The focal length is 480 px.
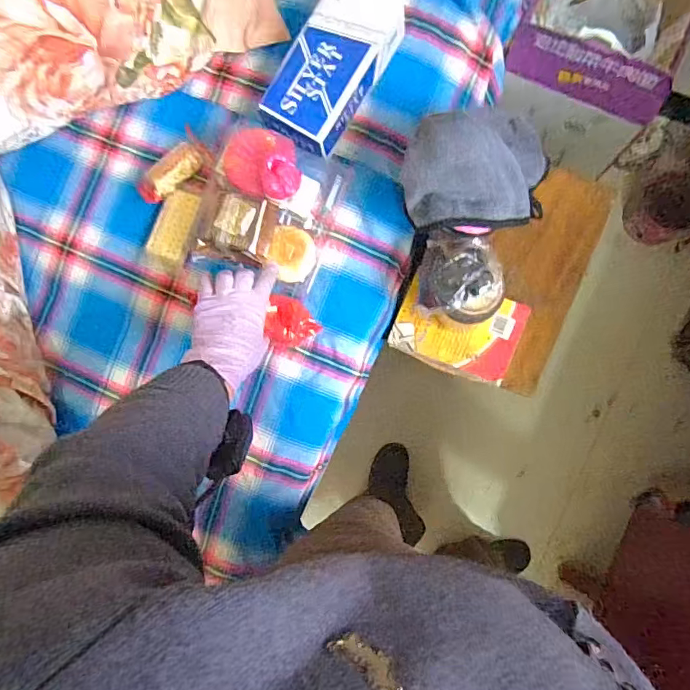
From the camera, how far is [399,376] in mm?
1165

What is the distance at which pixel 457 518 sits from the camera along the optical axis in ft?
3.69

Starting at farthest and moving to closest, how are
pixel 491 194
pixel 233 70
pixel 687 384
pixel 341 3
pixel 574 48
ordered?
pixel 687 384, pixel 574 48, pixel 233 70, pixel 341 3, pixel 491 194

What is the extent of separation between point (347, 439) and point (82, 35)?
87.9 centimetres

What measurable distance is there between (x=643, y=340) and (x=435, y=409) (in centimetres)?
51.5

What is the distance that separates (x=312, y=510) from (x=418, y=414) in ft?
1.12

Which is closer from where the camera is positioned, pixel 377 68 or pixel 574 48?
pixel 377 68

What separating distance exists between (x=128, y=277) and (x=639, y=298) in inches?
42.89

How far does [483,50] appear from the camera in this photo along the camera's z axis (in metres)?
0.66

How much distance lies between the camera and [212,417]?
15.77 inches

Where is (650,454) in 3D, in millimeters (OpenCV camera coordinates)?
(704, 254, 1084)

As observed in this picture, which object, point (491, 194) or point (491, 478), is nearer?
point (491, 194)

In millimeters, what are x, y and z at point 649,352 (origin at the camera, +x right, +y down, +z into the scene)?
(716, 19, 1121)

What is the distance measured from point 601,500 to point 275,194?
101.4 cm

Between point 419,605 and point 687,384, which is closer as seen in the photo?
point 419,605

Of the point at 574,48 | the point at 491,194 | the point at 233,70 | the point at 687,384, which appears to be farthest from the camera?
the point at 687,384

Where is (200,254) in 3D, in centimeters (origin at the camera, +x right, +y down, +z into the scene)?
(-17.3, -10.6, 59.3)

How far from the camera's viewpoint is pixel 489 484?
3.700 feet

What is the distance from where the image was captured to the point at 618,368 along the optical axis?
1.13 metres

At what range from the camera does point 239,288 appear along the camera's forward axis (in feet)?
1.78

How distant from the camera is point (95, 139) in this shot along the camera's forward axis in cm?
68.7

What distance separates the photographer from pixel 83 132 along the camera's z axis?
27.14 inches

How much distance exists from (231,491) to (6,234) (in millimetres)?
456
